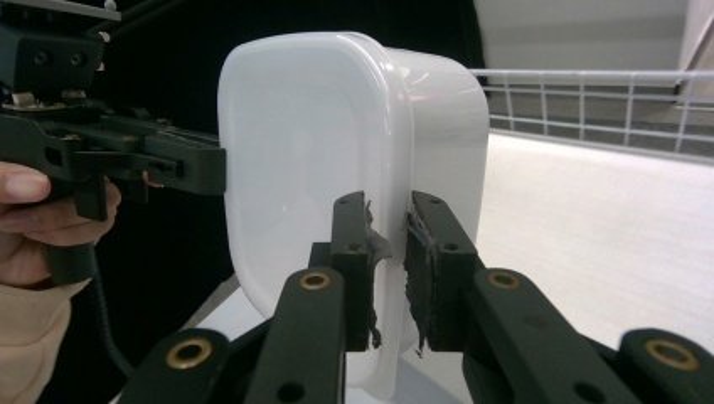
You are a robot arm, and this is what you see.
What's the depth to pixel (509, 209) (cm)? about 46.7 centimeters
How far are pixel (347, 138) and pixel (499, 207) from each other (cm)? about 40.5 centimeters
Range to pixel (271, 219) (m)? about 0.178 meters
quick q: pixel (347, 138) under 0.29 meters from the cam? yes
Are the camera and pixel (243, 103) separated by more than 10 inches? no
